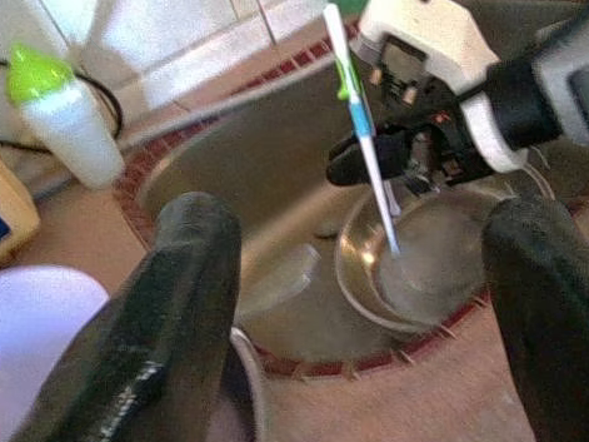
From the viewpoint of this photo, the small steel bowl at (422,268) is 37.5cm away.
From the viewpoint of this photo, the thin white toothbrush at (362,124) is 24.2cm away.
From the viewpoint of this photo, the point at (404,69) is 25.2cm away.
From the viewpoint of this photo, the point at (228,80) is 50.7cm away.
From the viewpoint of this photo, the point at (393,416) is 18.3cm away.
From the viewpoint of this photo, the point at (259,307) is 45.3cm away.
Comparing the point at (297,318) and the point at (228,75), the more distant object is the point at (228,75).
